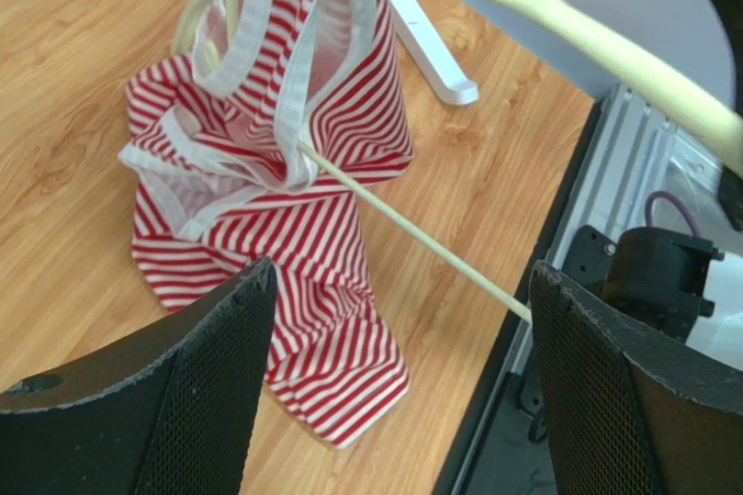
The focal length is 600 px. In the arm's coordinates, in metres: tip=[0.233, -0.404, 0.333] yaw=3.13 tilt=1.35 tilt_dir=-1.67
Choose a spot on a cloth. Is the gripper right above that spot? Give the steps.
Cloth: pixel (239, 201)
Going straight down, the gripper lands at: (237, 413)
Gap right in the image ≈ -0.025 m
Gap up in the image ≈ 0.126 m
Image right, in the arm's axes = (cos(yaw), sin(yaw)) = (cos(3.13), sin(3.13)) = (-1.000, 0.012)
Image up, in the arm's axes = (-sin(yaw), cos(yaw)) = (-0.012, -1.000)
Move = gap right × image right + gap up × image up = -0.025 × (-1.000, 0.012) + 0.126 × (-0.012, -1.000) = (0.023, -0.126) m
Goal = tip + move = (0.233, -0.404) + (0.023, -0.126) = (0.256, -0.530) m
Distance to move = √(0.023² + (-0.126)²) = 0.128 m
Lined up (within 0.02 m)? 0.128 ≥ 0.02, so no
